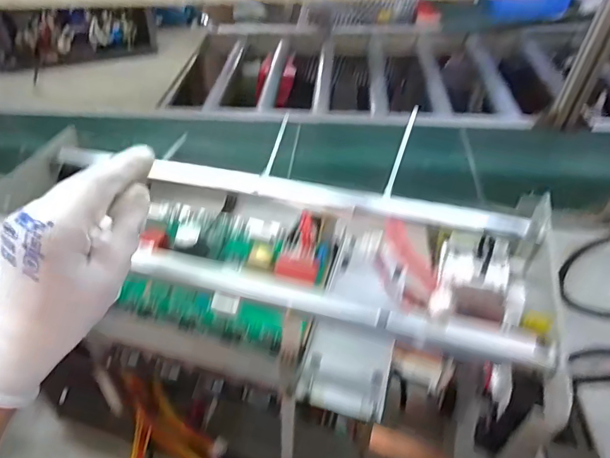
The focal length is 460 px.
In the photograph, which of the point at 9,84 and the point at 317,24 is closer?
the point at 9,84

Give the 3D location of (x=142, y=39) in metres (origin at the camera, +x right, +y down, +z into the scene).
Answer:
(-0.553, -0.629, 1.522)

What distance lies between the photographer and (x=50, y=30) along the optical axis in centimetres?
148.6

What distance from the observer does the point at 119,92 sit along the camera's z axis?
1.409 m

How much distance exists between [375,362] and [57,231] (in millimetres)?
247

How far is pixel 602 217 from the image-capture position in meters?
0.870

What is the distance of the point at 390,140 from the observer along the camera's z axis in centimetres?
121.0

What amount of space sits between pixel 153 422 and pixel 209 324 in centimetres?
22.1

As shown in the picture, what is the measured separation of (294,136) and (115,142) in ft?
1.351

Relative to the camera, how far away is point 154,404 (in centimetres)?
49.1

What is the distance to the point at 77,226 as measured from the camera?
0.233 meters

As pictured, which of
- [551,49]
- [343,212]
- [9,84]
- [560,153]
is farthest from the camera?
[551,49]

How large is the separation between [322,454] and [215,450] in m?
0.117

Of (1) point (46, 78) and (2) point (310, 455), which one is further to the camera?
(1) point (46, 78)

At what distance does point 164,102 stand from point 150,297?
1.071 metres

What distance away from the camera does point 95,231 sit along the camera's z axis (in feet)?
0.795

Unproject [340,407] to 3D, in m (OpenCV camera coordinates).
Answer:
(0.023, 0.128, 0.323)

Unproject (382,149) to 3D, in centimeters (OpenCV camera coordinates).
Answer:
(18.0, -19.0, 120.4)

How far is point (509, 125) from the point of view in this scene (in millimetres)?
1149

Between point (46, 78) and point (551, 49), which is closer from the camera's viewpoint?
point (46, 78)

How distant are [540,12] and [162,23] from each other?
1253 mm

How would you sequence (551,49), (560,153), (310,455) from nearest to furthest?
(310,455)
(560,153)
(551,49)

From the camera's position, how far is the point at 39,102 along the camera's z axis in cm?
135.6
